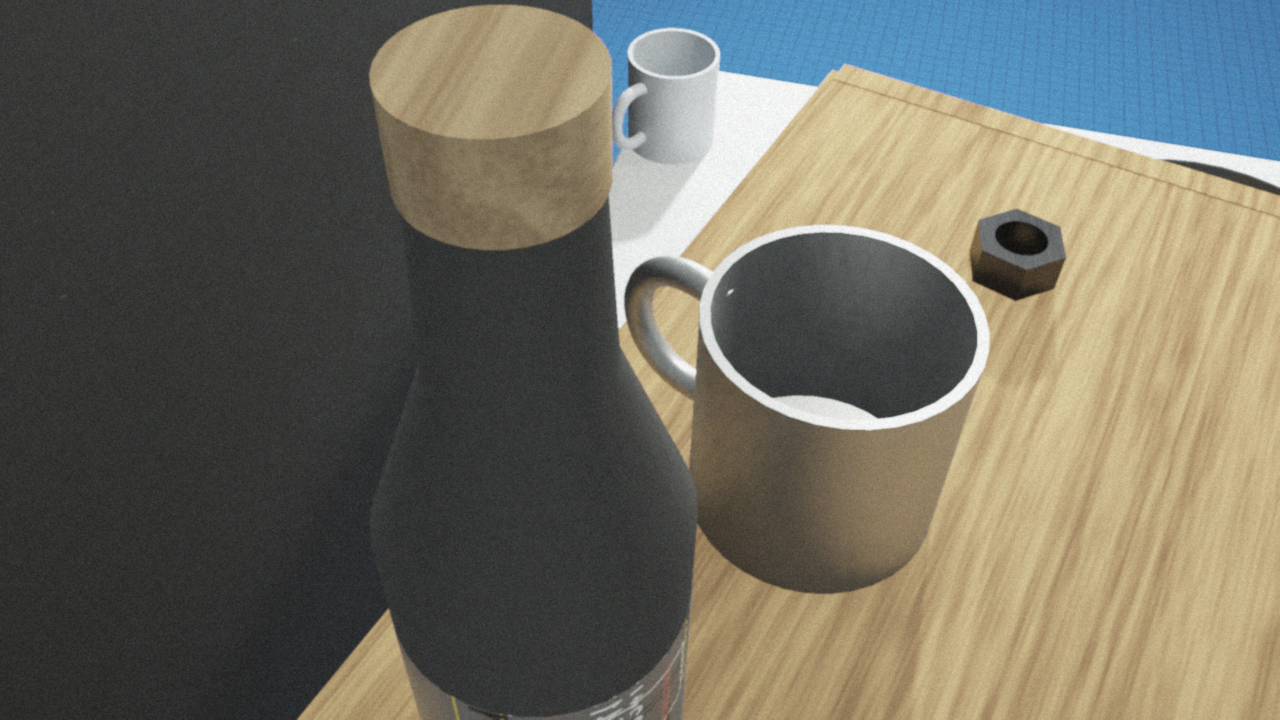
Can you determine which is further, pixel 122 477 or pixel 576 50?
pixel 122 477

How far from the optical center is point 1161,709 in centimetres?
33.2

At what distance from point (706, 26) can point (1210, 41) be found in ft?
3.385

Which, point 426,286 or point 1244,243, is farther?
point 1244,243

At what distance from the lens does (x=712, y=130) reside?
3.296 ft

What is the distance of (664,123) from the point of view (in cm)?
97.1

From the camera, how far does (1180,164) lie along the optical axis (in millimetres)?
938

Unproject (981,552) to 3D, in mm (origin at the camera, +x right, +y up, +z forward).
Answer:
(110, -62, 368)

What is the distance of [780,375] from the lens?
399mm

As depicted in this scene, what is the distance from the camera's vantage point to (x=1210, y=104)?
2187 millimetres

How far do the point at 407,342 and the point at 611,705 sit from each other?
63.4 centimetres

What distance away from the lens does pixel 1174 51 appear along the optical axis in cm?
231.4

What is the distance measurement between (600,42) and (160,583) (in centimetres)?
50.6

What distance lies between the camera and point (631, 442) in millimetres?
183

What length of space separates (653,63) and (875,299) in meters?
0.688

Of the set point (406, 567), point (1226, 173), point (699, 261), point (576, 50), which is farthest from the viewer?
point (1226, 173)

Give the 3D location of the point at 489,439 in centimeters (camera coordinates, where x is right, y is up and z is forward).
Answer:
(-2.3, -1.2, 17.1)
